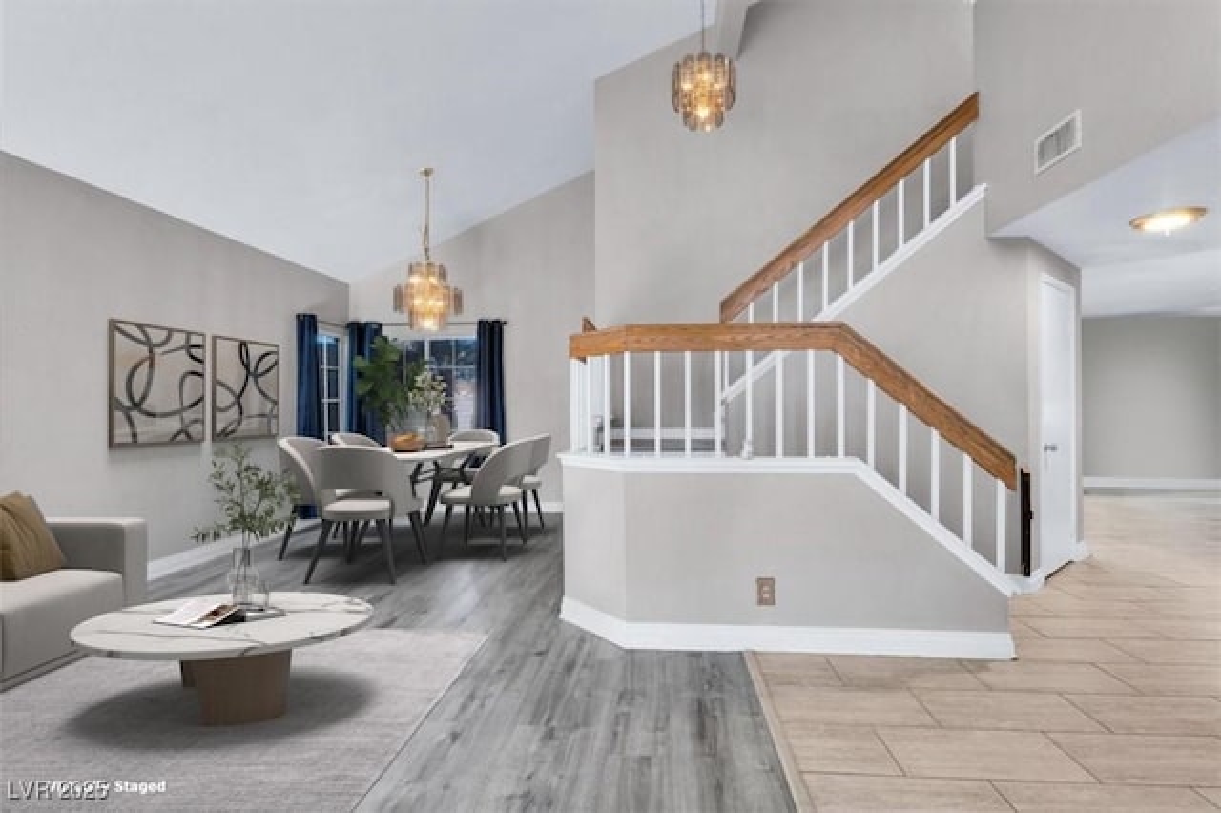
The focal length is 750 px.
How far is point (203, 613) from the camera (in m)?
2.811
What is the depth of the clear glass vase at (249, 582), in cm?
290.2
